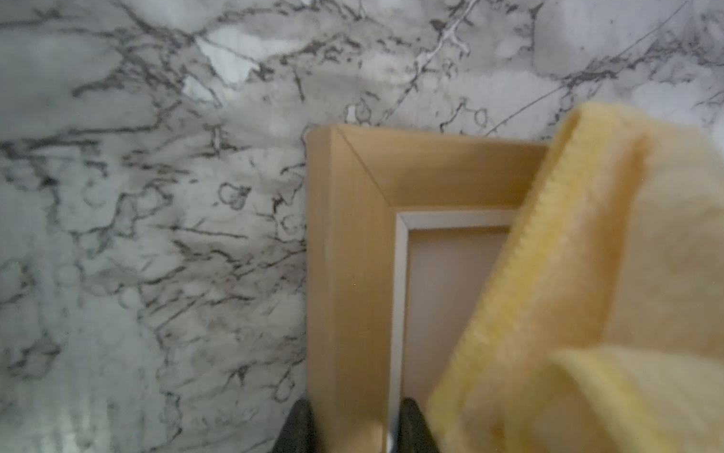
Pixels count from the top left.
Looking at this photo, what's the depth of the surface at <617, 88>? Somewhere near 14.1 centimetres.
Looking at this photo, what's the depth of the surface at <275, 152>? Somewhere near 7.9 centimetres.
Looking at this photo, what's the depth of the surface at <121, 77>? Somewhere near 6.3 centimetres.
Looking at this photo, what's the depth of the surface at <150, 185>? Somewhere near 6.8 centimetres.
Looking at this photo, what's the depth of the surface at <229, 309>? Somewhere near 7.9 centimetres.
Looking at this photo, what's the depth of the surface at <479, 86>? Somewhere near 10.5 centimetres.
